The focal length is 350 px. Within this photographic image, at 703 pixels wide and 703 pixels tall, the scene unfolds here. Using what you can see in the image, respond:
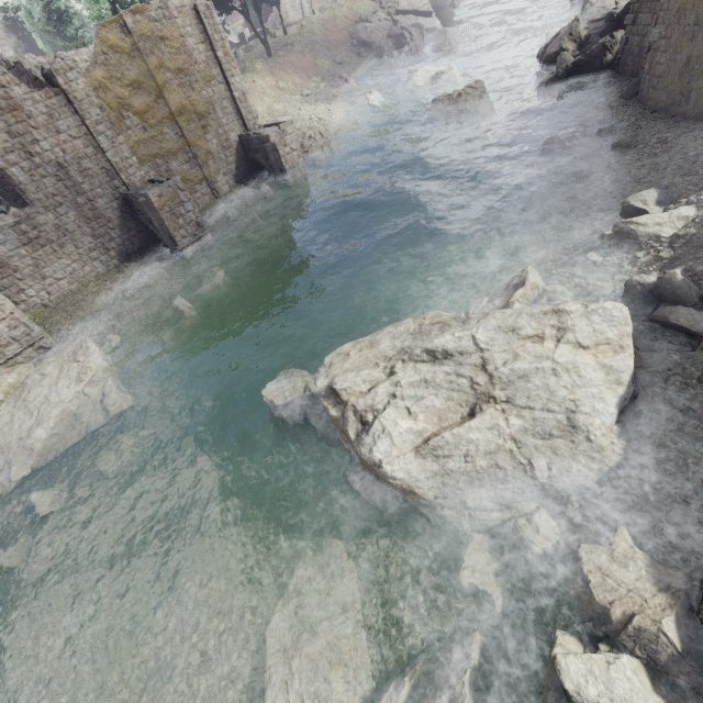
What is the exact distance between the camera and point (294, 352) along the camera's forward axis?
1400 cm

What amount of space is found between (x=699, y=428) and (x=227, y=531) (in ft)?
36.4

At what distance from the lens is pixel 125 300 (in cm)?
1814

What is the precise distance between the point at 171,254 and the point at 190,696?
19.8 meters

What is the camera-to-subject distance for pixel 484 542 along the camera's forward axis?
7336 mm

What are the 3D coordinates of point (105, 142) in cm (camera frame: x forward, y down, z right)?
(1830, -1089, -1278)

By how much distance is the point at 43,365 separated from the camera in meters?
14.8

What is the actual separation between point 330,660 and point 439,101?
3091cm

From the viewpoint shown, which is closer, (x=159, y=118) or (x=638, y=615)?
(x=638, y=615)

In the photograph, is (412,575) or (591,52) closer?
(412,575)

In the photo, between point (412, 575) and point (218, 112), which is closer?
point (412, 575)

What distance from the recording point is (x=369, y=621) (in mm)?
7398

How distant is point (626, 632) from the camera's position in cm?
509

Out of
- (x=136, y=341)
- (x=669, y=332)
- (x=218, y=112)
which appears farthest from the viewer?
(x=218, y=112)

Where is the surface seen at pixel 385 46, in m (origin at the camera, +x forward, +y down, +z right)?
(46.25, -40.11, 4.41)

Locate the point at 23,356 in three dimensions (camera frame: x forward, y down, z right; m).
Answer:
(15.48, 0.22, -14.44)

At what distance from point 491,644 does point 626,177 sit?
15.5 m

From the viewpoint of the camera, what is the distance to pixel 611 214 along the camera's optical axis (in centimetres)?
1205

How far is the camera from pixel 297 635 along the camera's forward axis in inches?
291

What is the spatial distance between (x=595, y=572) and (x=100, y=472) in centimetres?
1401

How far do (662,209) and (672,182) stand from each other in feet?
5.07

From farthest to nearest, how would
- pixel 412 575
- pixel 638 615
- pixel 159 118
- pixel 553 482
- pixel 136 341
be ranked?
pixel 159 118 > pixel 136 341 > pixel 412 575 > pixel 553 482 > pixel 638 615

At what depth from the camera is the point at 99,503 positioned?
1120cm
